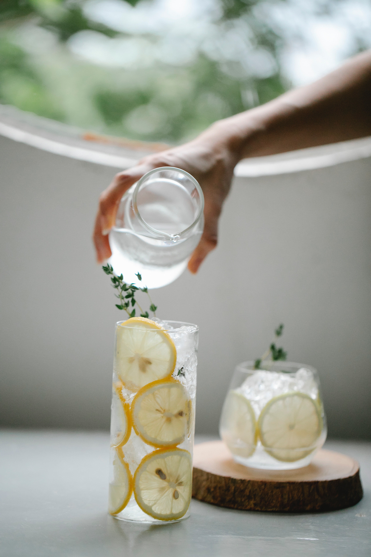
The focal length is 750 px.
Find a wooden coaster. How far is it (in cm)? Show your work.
Position in the image: (275, 484)
Opposite edges: (193, 478), (360, 488)
Size in pixels = √((360 − 193)² + (488 − 478)²) = 167 px
Actual size ≈ 13.6 cm
Distance = focal length × actual size / size in pixels = 750 × 13.6 / 167 = 61.1 cm
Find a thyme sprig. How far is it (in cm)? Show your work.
Position in the image: (128, 293)
Opposite edges: (103, 265), (148, 316)
Size in pixels = √((148 − 103)² + (316 − 265)²) = 68 px
Actual size ≈ 5.3 cm
Distance = focal length × actual size / size in pixels = 750 × 5.3 / 68 = 58.5 cm
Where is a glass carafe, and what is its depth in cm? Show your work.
Position in the image: (157, 226)
Opposite edges: (134, 283), (180, 170)
Size in pixels = √((180 − 134)² + (283 − 170)²) = 122 px
Actual size ≈ 10.0 cm
Distance = focal length × actual size / size in pixels = 750 × 10.0 / 122 = 61.5 cm
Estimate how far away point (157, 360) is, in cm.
55.2
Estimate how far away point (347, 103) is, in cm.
72.4
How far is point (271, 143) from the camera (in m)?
0.72
